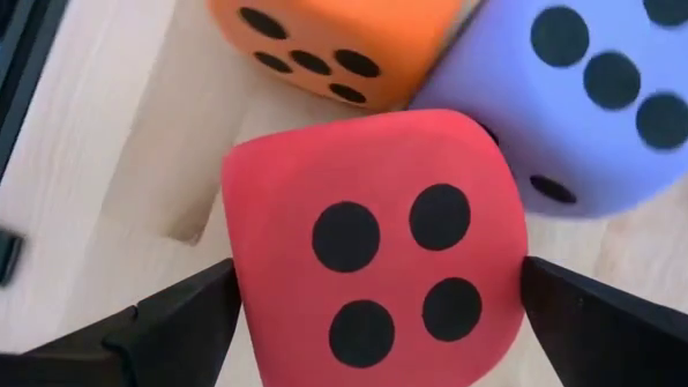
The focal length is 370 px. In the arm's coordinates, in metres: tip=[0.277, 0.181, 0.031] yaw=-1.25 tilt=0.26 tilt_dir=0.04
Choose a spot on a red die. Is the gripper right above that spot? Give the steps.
Red die: pixel (376, 260)
Spot straight below the gripper: (379, 273)
Gap right in the image ~ -0.003 m
Gap up in the image ~ 0.007 m
Image right, in the arm's axes = (cos(yaw), sin(yaw)) = (cos(-1.25), sin(-1.25)) = (0.315, -0.949)
Image up, in the arm's axes = (-sin(yaw), cos(yaw)) = (0.949, 0.315)
Move = gap right * image right + gap up * image up = -0.003 * (0.315, -0.949) + 0.007 * (0.949, 0.315) = (0.006, 0.005) m
Target = tip + move = (0.277, 0.181) + (0.006, 0.005) = (0.283, 0.186) m
Length of the move = sqrt(0.006**2 + 0.005**2) = 0.008 m
Lined up (within 0.02 m)? 0.008 < 0.02, so yes
